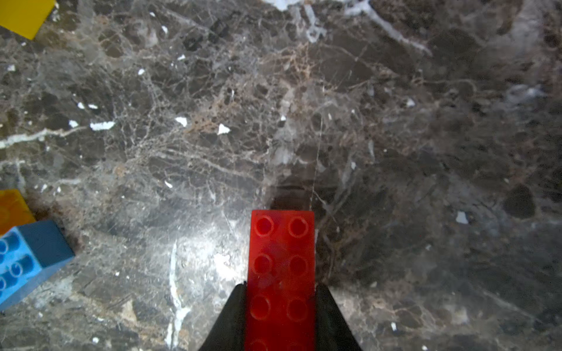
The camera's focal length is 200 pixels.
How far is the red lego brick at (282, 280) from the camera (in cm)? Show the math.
Real size ≈ 2.9 cm
Edges: (247, 280), (314, 281)
Size in pixels = √((314 − 247)² + (281 − 280)²) = 67 px
Distance from the camera = focal length × real size / size in pixels = 200 × 2.9 / 67 = 8.7 cm
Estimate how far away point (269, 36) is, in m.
0.119
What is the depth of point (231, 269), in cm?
13.1
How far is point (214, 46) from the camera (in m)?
0.123
